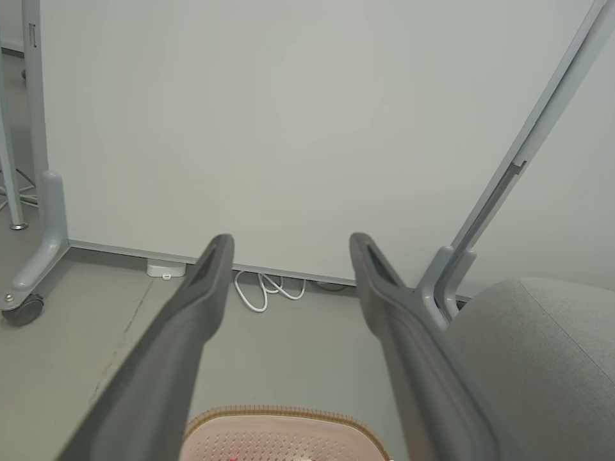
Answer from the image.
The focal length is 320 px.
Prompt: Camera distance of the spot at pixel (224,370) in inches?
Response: ~25.2 inches.

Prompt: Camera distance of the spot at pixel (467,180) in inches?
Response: ~29.8 inches.

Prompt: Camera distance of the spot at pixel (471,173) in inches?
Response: ~29.3 inches.

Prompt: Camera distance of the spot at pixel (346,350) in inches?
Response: ~30.5 inches.

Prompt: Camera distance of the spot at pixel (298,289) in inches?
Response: ~35.9 inches.

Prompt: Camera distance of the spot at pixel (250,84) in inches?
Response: ~22.8 inches.

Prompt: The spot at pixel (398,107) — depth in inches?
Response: ~25.2 inches.

